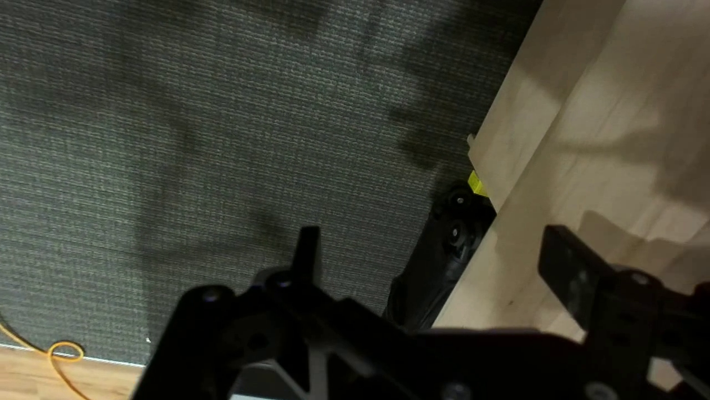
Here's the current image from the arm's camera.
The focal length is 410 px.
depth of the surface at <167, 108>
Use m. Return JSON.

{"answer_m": 0.800}

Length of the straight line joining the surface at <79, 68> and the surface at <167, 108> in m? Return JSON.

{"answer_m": 0.164}

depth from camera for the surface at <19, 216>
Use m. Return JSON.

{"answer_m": 0.927}

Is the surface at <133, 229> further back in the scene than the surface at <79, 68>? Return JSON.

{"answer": true}

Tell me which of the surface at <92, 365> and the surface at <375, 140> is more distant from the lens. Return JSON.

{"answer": "surface at <92, 365>"}

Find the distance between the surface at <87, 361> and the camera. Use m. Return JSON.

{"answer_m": 1.200}

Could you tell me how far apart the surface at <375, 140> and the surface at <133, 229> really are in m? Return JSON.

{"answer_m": 0.602}

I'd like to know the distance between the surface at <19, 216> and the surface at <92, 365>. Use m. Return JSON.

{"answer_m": 0.532}

